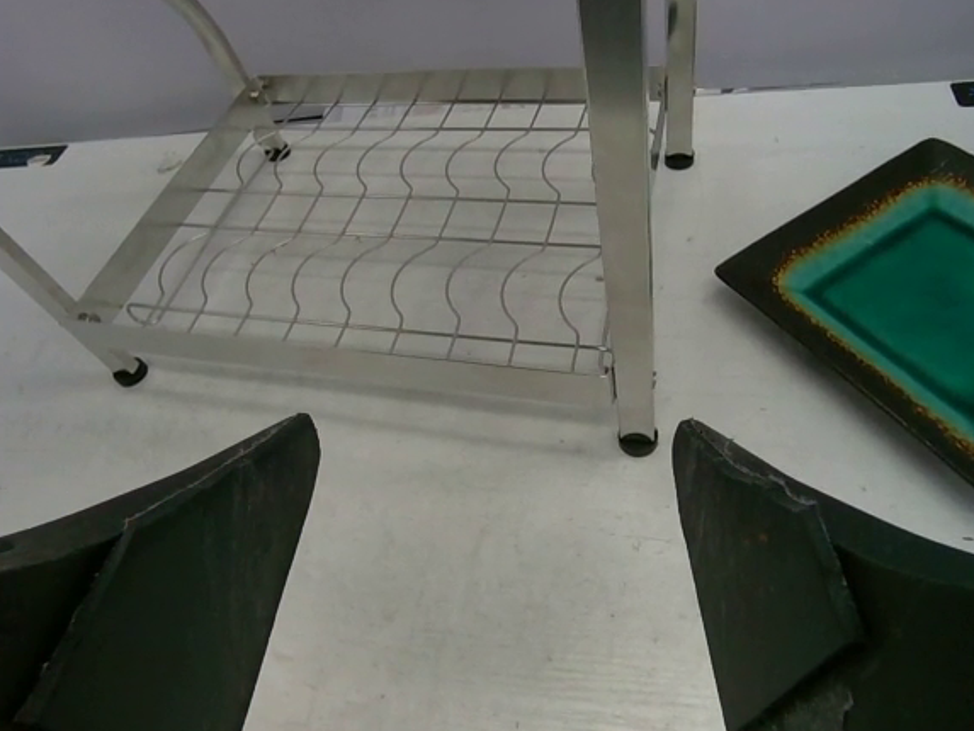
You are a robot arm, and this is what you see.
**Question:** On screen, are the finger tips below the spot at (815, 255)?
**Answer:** Yes.

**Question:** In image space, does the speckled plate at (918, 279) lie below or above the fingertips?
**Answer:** The speckled plate at (918, 279) appears above the fingertips in the image.

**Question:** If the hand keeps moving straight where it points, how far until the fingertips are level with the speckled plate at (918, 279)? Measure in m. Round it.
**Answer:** Roughly 0.22 m ahead of the tips.

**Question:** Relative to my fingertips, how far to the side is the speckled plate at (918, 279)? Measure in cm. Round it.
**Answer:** Best guess: 26 cm to the right.

